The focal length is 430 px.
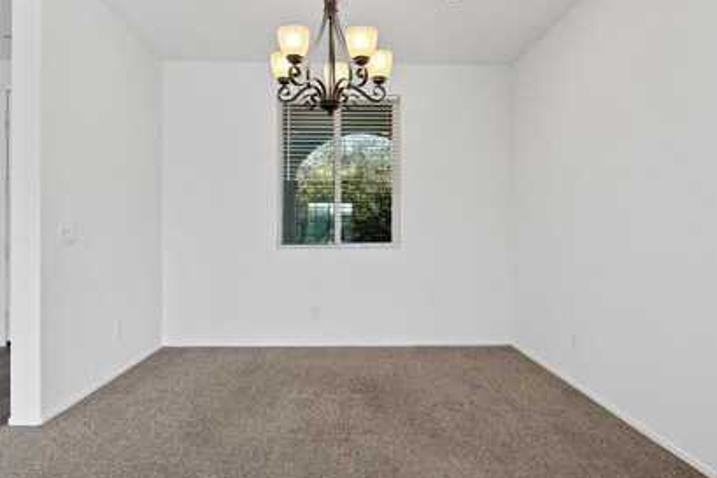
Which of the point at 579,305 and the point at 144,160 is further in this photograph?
the point at 144,160

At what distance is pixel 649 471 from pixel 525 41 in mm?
3494

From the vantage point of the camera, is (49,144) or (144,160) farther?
(144,160)

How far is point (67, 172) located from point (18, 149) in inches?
12.6

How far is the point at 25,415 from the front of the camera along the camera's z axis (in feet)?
8.45

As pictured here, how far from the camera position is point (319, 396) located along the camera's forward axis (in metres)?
3.13

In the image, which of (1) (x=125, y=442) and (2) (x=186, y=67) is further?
(2) (x=186, y=67)

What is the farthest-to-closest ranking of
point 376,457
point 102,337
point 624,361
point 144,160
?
point 144,160 > point 102,337 > point 624,361 > point 376,457

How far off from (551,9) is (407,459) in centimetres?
344

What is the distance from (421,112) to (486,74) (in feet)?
2.66

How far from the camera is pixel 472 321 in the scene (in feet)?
14.9

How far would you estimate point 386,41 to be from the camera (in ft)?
12.8

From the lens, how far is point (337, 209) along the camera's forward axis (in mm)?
4569

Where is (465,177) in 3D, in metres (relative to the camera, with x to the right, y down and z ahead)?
(1.13, -0.66, 4.54)

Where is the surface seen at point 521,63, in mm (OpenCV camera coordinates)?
(1632, -1775, 4294)

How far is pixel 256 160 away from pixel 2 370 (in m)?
2.89

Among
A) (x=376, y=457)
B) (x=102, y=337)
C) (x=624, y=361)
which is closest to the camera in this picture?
(x=376, y=457)

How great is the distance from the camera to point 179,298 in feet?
14.4

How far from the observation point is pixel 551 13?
344 centimetres

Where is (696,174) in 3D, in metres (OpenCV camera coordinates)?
(1.74, -0.34, 2.22)

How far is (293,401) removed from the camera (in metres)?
3.03

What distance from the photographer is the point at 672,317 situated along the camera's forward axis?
2401mm

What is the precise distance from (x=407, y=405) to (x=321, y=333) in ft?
5.50
